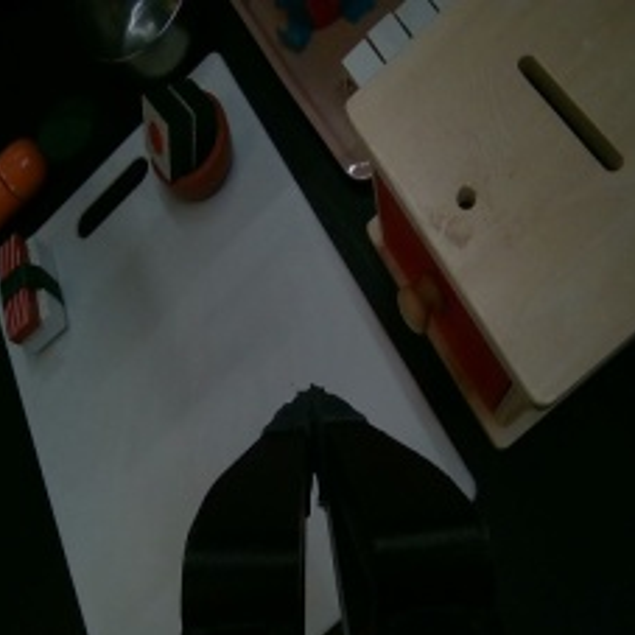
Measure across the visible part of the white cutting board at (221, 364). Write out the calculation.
Physical span: about 26.6 cm
Edges: (42, 471), (355, 285)
Apparent span = sqrt((355 - 42)^2 + (471 - 285)^2) = 364 px
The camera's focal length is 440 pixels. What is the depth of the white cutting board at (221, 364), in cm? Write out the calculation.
Depth = focal length * physical span / apparent span = 440 * 26.6 / 364 = 32.2 cm
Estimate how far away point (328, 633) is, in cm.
26.3
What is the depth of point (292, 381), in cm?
30.3
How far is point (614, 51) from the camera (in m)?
0.179
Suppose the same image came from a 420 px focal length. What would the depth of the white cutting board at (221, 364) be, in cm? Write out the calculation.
Depth = focal length * physical span / apparent span = 420 * 26.6 / 364 = 30.7 cm
